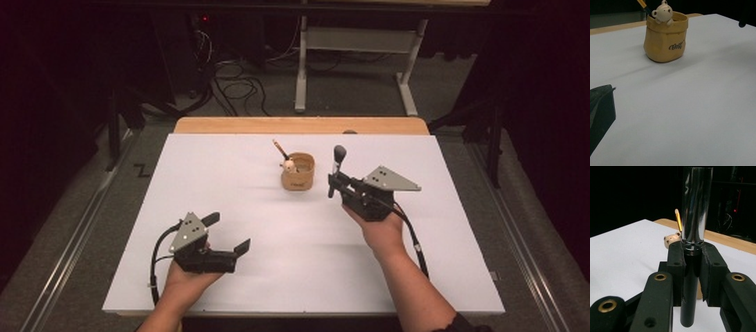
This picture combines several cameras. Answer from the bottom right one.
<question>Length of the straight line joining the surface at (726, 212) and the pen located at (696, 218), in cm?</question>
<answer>197.4 centimetres</answer>
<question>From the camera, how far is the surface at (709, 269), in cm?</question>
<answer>7.4 centimetres</answer>
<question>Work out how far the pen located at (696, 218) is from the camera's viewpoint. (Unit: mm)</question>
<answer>83 millimetres</answer>
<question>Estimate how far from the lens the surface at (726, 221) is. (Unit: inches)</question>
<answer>75.4 inches</answer>
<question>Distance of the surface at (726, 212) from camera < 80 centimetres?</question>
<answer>Nope</answer>
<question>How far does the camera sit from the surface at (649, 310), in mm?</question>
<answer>50 millimetres</answer>
